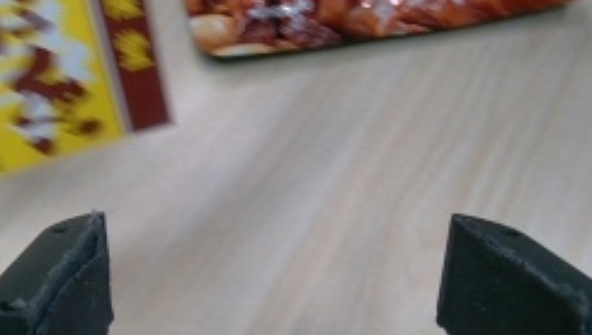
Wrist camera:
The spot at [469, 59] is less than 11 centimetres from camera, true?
no
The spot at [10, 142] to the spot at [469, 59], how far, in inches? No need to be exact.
7 inches
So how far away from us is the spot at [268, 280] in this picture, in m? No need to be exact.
0.15 metres
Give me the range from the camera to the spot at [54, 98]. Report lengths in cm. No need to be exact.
11 centimetres
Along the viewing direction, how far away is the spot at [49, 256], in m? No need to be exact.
0.07 metres
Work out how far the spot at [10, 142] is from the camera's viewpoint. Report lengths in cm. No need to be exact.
11 centimetres
